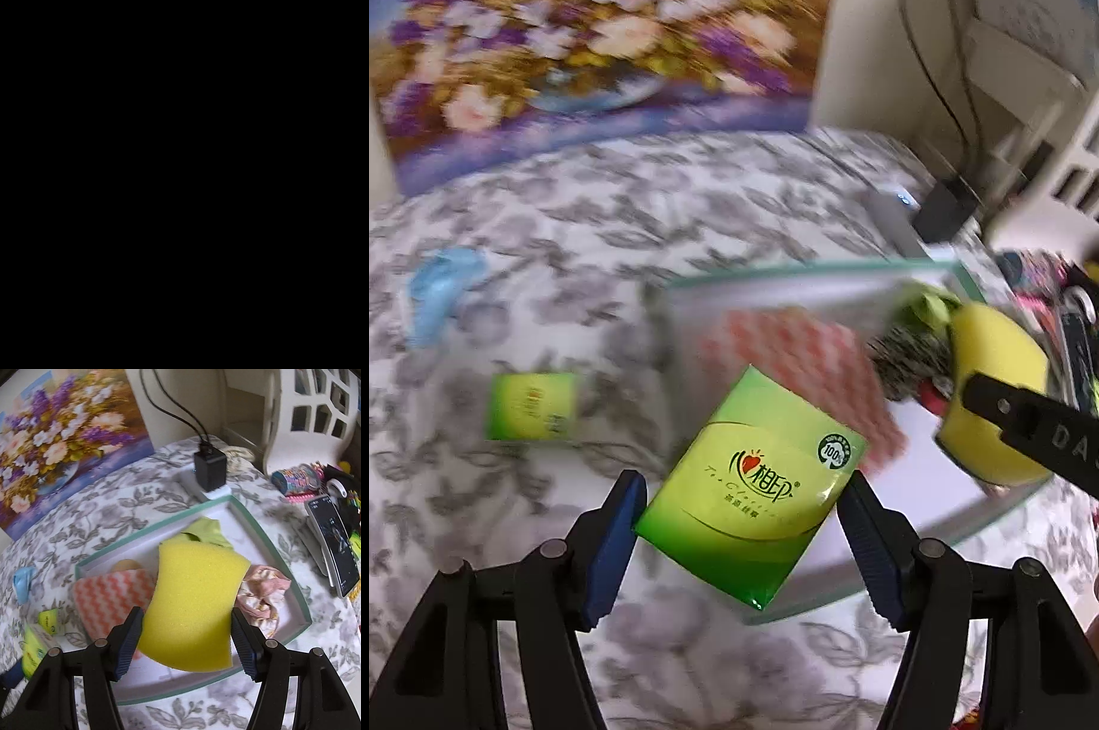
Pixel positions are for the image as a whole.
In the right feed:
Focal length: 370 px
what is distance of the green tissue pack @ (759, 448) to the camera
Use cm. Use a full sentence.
In this image, the depth of the green tissue pack @ (759, 448) is roughly 10.2 cm.
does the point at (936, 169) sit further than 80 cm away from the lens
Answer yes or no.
no
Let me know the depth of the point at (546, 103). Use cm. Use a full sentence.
The camera sees the point at (546, 103) at a depth of 31.5 cm.
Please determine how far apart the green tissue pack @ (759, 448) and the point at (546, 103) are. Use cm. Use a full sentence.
The direct distance between the green tissue pack @ (759, 448) and the point at (546, 103) works out to 46.5 cm.
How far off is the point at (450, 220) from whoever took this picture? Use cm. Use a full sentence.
The distance between the lens and the point at (450, 220) is 30.8 cm.
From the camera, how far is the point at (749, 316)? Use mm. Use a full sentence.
In this image, the depth of the point at (749, 316) is roughly 190 mm.
